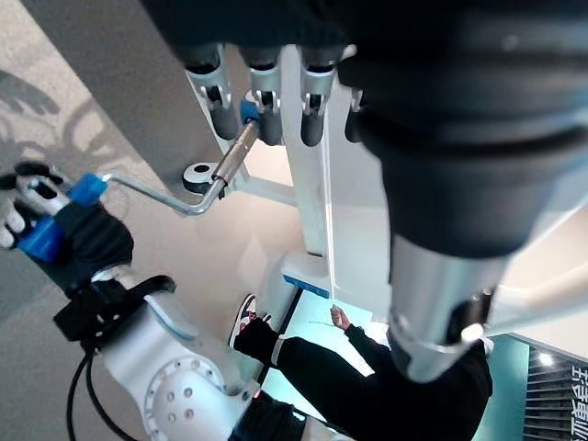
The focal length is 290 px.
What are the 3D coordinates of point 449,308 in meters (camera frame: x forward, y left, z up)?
(0.077, -0.040, -0.018)

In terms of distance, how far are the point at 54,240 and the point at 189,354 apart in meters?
0.14

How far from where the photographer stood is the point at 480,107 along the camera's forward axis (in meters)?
0.05

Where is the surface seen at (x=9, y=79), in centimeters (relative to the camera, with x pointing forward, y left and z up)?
(42.2, 43.1, 23.8)

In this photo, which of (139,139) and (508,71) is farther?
(139,139)

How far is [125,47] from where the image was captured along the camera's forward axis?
51.1 cm

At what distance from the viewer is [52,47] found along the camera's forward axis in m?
0.44

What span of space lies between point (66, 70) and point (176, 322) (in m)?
0.51

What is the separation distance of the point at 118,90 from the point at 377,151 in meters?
0.64

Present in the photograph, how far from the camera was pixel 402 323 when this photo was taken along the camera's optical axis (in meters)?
0.09

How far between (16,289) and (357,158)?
2.101 ft

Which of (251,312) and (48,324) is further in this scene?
(251,312)

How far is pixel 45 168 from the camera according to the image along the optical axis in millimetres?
232

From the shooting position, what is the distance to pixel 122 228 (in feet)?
0.80

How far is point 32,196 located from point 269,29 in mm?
243

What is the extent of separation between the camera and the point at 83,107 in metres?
0.50

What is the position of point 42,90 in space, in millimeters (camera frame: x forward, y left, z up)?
(456, 409, 236)

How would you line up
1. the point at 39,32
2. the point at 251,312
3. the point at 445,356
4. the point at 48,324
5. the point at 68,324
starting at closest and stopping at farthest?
the point at 445,356, the point at 68,324, the point at 39,32, the point at 48,324, the point at 251,312

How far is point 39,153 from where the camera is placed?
0.48m

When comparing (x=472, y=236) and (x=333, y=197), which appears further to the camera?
(x=333, y=197)

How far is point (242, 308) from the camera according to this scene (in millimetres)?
1142

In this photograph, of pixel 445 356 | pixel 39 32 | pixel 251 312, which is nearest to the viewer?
pixel 445 356

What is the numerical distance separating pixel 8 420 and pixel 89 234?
0.66m
